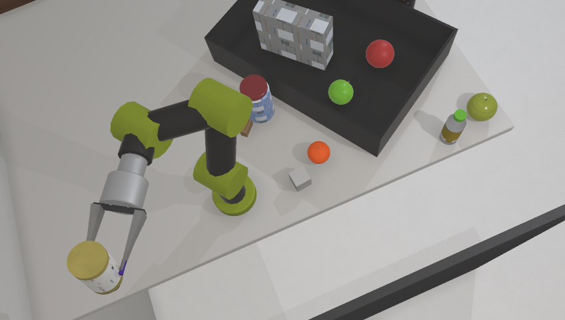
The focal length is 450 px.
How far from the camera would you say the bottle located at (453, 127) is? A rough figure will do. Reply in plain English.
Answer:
It's 1.2 metres away.
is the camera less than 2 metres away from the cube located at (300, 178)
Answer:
Yes.
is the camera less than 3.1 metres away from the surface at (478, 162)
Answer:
Yes.
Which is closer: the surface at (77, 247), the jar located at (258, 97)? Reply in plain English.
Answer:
It's the surface at (77, 247).
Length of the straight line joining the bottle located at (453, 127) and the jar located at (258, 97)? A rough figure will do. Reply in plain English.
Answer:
Best guess: 0.5 metres.
